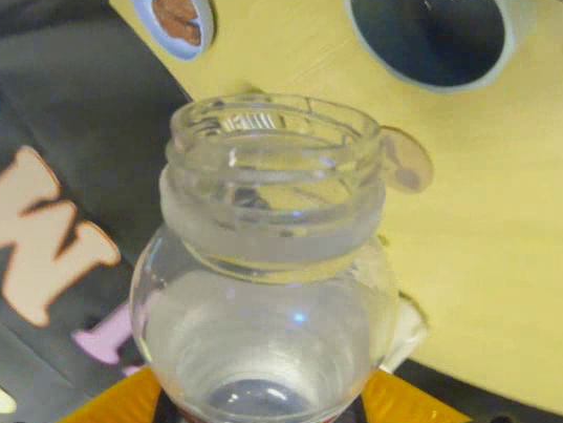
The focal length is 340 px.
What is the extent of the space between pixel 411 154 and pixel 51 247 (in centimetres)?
68.2

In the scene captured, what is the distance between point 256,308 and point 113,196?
67.4cm

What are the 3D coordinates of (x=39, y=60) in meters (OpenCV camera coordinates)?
(-0.519, -0.391, 0.542)

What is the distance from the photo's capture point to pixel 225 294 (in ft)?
0.242

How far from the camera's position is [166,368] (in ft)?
0.250

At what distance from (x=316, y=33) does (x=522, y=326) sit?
0.470 meters

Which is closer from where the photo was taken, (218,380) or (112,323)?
(218,380)

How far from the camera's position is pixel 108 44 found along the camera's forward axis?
1.984 feet

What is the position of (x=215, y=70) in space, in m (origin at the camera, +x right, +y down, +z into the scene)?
(-0.097, -0.246, 0.476)

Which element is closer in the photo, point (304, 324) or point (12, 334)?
point (304, 324)

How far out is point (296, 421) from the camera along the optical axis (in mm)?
74

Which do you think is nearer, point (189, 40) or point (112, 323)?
point (189, 40)

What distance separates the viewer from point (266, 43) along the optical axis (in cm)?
34.8

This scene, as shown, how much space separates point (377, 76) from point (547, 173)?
175 mm

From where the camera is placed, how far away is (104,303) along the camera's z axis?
653mm

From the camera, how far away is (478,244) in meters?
0.331

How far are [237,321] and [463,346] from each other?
620mm

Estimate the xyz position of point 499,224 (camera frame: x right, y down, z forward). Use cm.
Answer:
(21.4, 1.2, 28.9)

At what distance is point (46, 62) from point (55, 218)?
0.400 metres

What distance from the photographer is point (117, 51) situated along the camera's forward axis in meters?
0.617

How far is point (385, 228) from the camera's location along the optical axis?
0.465m

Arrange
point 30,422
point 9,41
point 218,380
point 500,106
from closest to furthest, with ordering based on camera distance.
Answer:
1. point 218,380
2. point 500,106
3. point 9,41
4. point 30,422

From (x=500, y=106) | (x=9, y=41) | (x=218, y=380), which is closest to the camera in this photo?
(x=218, y=380)
